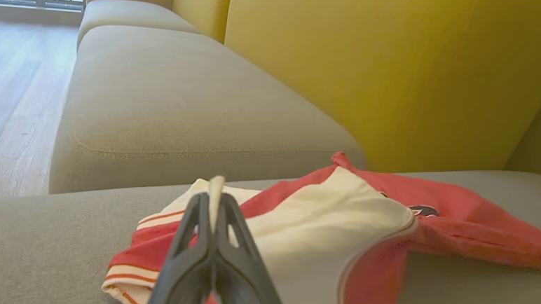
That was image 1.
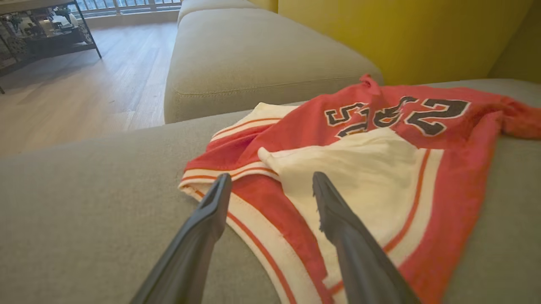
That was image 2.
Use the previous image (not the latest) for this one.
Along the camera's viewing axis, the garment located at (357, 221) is 16.7 centimetres out.
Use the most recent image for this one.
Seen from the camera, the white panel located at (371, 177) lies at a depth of 16.5 centimetres.
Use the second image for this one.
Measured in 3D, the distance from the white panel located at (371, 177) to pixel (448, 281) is 8.0 centimetres.
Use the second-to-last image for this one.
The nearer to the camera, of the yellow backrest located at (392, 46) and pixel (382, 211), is pixel (382, 211).
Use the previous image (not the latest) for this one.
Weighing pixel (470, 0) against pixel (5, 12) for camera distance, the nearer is pixel (470, 0).
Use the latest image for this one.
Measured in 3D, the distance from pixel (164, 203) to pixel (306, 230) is 11.6 centimetres.
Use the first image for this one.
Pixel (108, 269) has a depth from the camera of 21.3 centimetres.
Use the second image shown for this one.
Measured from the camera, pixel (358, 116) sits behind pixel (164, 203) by 5.2 centimetres.
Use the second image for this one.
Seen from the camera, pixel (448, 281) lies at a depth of 12.3 centimetres.
